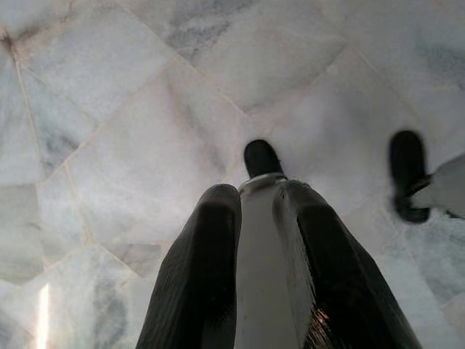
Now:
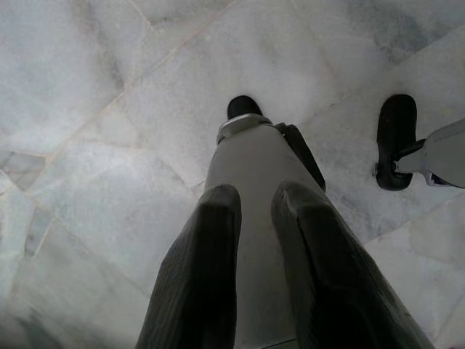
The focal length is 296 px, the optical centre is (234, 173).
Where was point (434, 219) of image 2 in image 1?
out of view
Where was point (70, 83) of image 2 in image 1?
[177, 176]
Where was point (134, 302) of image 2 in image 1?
out of view
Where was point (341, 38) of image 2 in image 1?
[425, 90]
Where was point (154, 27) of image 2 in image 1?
[247, 114]
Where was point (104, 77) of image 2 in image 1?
[207, 165]
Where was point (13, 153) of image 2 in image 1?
[131, 245]
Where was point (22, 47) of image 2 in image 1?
[132, 154]
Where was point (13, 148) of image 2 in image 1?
[131, 241]
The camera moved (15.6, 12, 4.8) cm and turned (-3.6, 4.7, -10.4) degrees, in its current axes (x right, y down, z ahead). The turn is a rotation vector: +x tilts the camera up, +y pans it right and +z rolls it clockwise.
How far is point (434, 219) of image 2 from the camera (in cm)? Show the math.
Match in image 1: out of view, so can't triangulate
Depth ≈ 65.2 cm
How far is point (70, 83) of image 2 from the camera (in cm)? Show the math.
Match in image 1: (177, 176)
Lens distortion: small
Corrected for the turn = (177, 176) rotated by (3.6, -4.7, 10.4) degrees = (153, 145)
Parallax in x = 153 − 70 = 83 px
Pixels from centre = 153 − 234 = -81 px
Depth = (focal length × move right − pixels from centre × move ahead) ÷ parallax = (296 × 15.6 − (-81) × 4.8) ÷ 83 = (4617.6 − (-388.8)) ÷ 83 = 5006.4 ÷ 83 = 60.3 cm
